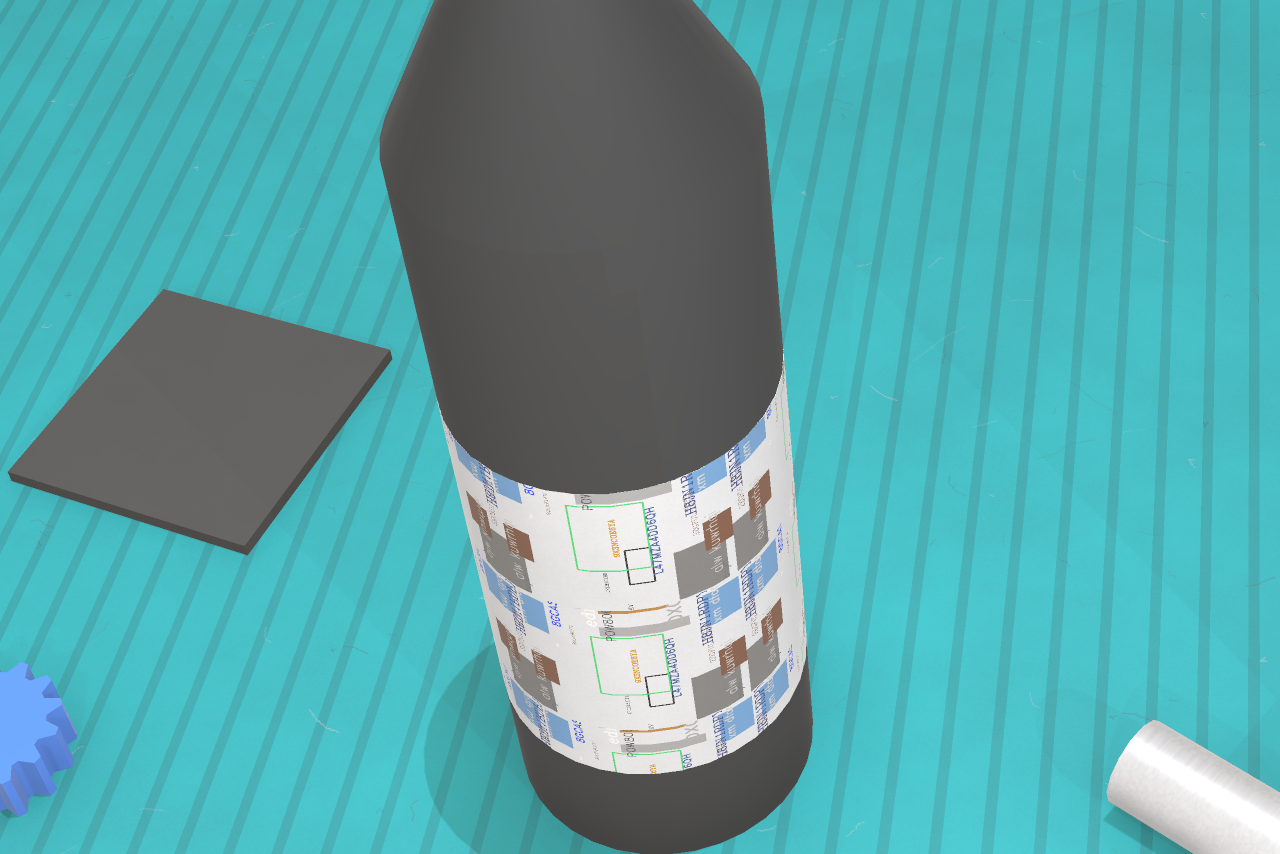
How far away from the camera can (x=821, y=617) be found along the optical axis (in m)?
0.703

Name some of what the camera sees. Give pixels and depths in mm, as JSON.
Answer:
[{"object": "tile", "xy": [202, 420], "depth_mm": 786}]

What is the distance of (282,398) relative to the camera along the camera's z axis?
0.789 m

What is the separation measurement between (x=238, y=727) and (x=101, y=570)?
0.088m

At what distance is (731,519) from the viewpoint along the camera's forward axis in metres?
0.560

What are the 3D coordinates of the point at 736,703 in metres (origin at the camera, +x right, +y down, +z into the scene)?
(0.026, 0.075, 0.609)

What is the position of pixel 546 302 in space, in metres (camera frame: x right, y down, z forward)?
(-0.020, -0.027, 0.494)

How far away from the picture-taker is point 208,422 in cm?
78.5

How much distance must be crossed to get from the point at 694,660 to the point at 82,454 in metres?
0.287

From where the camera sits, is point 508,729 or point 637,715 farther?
point 508,729

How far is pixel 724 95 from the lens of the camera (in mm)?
494

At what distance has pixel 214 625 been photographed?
726 millimetres

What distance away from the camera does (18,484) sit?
0.780 m

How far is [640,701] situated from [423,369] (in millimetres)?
236

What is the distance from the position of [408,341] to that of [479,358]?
0.976ft

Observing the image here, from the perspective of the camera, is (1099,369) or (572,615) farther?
(1099,369)

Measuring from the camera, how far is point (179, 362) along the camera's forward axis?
31.79 inches

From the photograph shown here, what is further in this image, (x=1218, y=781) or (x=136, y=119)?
(x=136, y=119)
